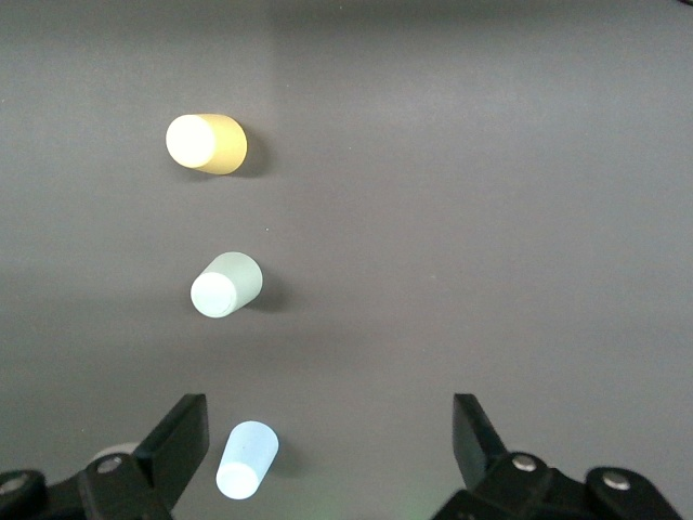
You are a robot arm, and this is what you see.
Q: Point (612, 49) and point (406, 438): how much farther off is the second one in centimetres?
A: 12.6 cm.
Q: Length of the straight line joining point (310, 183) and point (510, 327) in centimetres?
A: 33.7 cm.
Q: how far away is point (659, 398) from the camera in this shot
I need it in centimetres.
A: 59.3 cm.
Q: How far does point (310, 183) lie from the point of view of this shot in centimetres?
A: 54.6 cm.
